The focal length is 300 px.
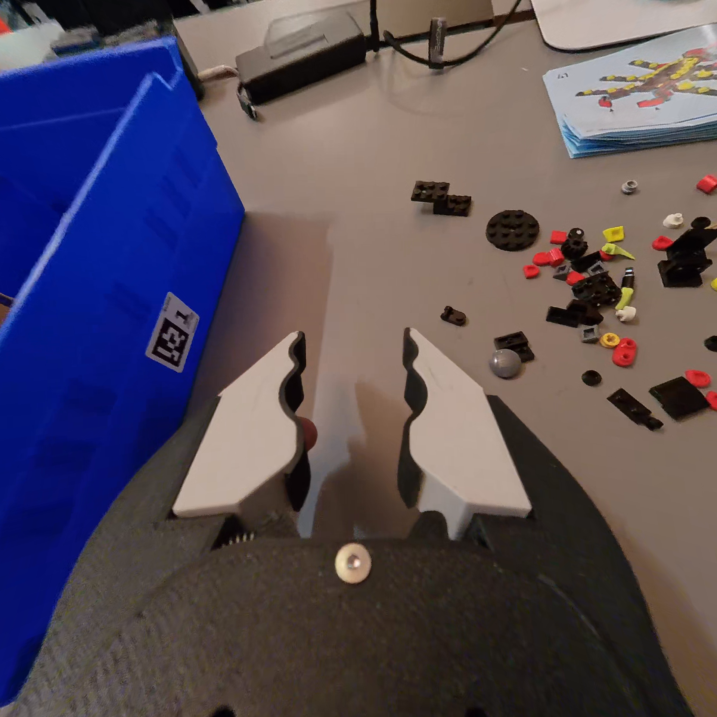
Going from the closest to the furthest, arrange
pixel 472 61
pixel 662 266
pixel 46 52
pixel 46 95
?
pixel 662 266, pixel 46 95, pixel 472 61, pixel 46 52

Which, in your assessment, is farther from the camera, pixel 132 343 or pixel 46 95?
pixel 46 95

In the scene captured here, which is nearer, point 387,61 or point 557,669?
point 557,669

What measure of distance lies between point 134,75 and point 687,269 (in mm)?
331

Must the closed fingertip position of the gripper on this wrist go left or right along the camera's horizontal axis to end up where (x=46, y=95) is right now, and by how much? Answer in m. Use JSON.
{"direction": "left", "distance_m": 0.198}

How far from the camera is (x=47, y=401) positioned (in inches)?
4.37

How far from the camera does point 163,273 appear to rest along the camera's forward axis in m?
0.165

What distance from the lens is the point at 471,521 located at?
0.207ft

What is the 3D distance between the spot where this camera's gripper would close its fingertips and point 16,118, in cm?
28.1

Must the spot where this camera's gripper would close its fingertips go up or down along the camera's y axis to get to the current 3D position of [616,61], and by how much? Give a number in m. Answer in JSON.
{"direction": "up", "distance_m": 0.216}

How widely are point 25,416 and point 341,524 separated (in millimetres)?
133

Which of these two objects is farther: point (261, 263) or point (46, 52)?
point (46, 52)

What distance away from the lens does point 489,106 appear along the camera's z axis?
25.0 centimetres

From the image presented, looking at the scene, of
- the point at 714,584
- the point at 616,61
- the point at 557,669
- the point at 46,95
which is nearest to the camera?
the point at 557,669

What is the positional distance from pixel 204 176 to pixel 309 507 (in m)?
0.212

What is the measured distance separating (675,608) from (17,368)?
25.9 cm

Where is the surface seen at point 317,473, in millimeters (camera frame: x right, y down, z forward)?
(-22, 63, 163)

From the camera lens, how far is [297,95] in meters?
0.307

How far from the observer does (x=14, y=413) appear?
3.97 inches

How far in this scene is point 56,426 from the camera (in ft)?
0.377

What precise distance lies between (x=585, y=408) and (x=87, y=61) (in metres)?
0.336

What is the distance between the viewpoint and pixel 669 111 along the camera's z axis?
202 mm

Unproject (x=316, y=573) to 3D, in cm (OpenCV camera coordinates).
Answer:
(-0.7, 3.5, 4.9)

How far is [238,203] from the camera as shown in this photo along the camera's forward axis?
0.237m

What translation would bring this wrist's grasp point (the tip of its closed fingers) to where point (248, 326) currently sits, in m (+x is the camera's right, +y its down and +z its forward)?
(-0.076, -0.008, 0.055)

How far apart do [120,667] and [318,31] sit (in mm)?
457

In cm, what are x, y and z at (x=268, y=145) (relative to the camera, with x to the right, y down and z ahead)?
(-8.5, -20.0, 28.3)
